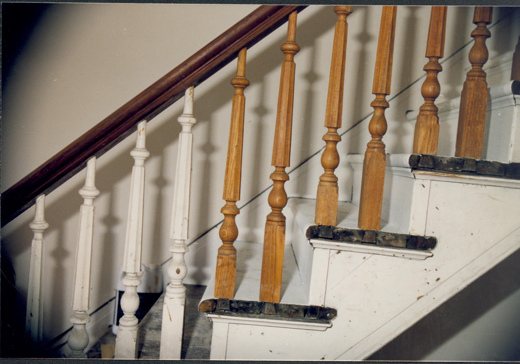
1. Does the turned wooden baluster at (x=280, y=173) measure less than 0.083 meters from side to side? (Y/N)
Y.
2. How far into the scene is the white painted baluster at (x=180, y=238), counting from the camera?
1.176 meters.
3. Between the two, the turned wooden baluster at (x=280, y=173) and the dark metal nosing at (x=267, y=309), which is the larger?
The turned wooden baluster.
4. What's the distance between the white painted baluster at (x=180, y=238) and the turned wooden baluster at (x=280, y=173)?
0.313 meters.
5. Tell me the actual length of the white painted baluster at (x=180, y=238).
0.719 meters.
